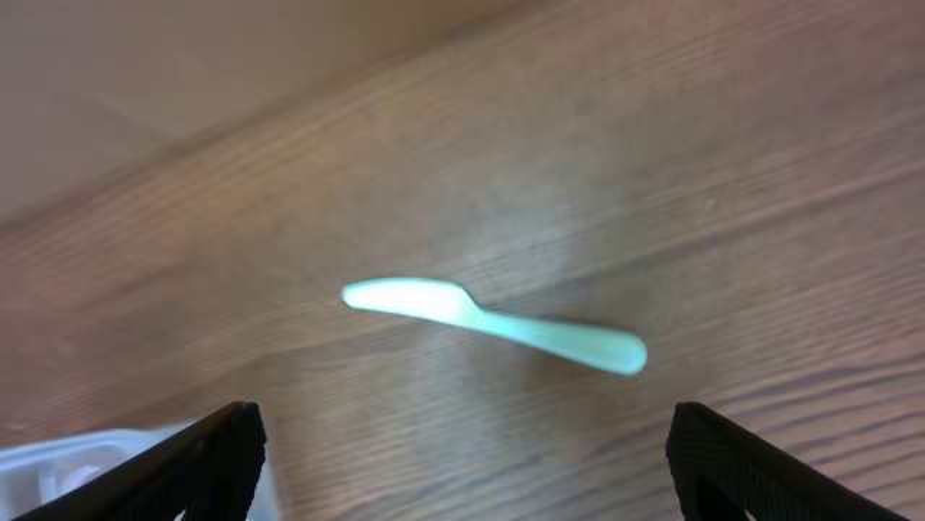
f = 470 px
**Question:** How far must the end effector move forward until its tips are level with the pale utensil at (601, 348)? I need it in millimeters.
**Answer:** 147mm

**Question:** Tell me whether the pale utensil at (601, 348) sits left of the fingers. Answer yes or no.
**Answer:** No

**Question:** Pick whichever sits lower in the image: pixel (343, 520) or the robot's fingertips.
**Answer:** Pixel (343, 520)

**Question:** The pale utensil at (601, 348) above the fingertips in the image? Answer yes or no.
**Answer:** Yes

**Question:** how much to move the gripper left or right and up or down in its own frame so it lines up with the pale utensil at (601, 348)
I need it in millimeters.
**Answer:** 80mm right, then 84mm down

